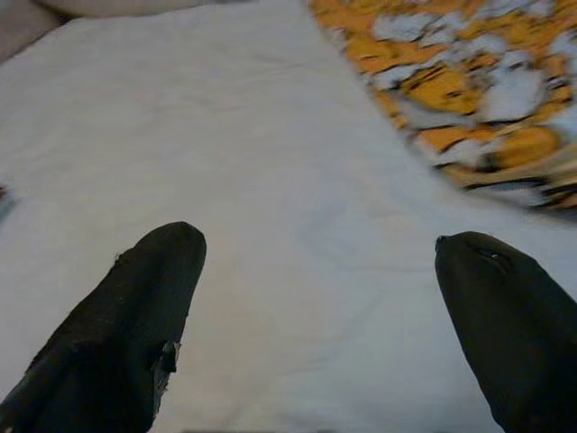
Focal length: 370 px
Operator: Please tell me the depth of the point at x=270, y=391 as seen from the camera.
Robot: Maybe 0.271 metres.
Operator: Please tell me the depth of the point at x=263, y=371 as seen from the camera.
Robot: Maybe 0.277 metres.
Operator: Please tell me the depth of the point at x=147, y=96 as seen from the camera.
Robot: Maybe 0.623 metres.
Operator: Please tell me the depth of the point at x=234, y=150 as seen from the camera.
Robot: Maybe 0.475 metres.
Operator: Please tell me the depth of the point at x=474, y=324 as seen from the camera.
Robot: Maybe 0.081 metres.
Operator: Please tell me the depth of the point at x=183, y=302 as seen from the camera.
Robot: Maybe 0.088 metres.
